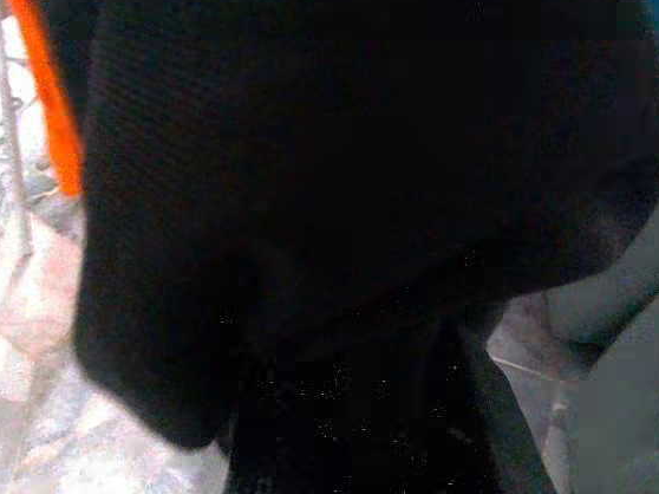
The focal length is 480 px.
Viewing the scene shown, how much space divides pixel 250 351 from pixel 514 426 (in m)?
0.036

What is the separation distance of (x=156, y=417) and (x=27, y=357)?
90.5cm

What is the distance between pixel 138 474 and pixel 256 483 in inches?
30.73

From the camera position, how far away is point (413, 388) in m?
0.067

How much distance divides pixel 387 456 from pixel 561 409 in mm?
845

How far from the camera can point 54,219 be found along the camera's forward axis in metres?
0.971

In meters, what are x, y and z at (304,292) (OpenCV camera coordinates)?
(-0.003, 0.005, 0.057)

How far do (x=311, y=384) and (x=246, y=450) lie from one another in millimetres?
12

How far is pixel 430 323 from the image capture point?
63mm

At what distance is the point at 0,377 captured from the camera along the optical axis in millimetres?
780

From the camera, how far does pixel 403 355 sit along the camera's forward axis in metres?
0.064

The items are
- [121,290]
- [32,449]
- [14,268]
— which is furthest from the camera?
[14,268]

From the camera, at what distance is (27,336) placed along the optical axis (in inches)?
32.44

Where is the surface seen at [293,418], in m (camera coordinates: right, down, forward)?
(-0.005, 0.023, 0.064)

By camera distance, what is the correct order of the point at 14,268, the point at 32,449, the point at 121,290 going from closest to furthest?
the point at 121,290, the point at 32,449, the point at 14,268

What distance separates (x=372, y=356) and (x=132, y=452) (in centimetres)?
79.5

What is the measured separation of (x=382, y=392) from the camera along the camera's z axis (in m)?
0.065

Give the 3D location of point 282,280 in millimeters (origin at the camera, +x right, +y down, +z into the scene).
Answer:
(-6, 4, 56)

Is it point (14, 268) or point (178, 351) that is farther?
point (14, 268)

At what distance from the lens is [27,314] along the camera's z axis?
847 mm

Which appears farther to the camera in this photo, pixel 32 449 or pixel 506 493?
pixel 32 449

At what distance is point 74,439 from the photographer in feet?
2.406

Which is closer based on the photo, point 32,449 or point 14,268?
point 32,449
